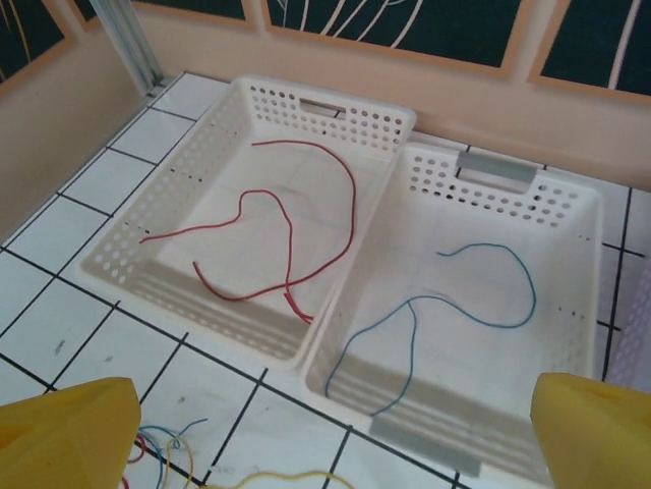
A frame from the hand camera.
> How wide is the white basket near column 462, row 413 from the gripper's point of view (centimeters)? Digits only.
20.8
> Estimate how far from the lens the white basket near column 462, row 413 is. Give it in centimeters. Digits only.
37.0
